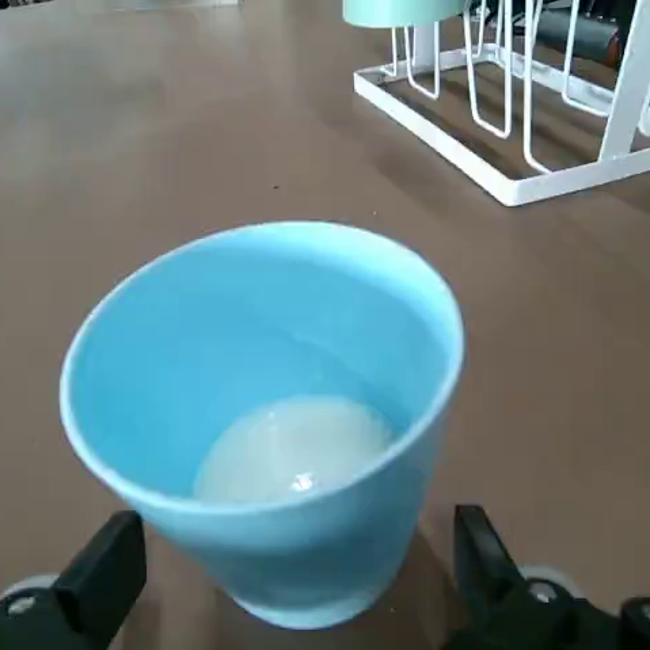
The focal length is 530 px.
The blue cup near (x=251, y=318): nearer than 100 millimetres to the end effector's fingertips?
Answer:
yes
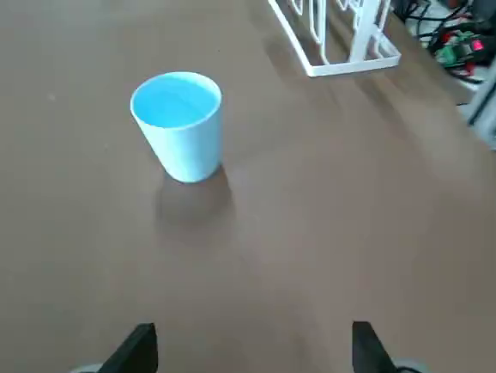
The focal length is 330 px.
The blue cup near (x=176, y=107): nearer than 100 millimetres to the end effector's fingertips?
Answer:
no
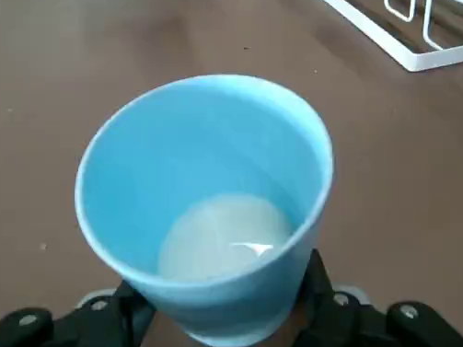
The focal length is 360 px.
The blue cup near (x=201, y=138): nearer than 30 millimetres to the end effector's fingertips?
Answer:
no
